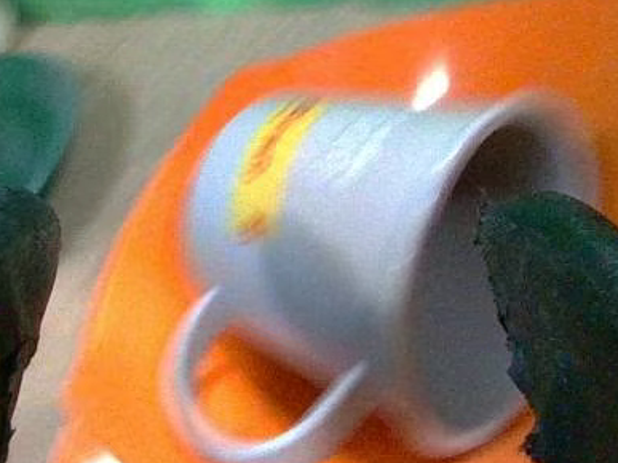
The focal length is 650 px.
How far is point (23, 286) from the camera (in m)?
0.084
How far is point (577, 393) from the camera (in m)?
0.075
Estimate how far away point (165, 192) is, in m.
0.226
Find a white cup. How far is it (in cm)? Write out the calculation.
Pixel: (332, 209)
Edge pixels: (376, 101), (382, 413)
Apparent span = √((382 - 376)² + (413 - 101)²) = 312 px
Real span ≈ 7.7 cm
Distance = focal length · real span / apparent span = 650 · 7.7 / 312 = 16.0 cm
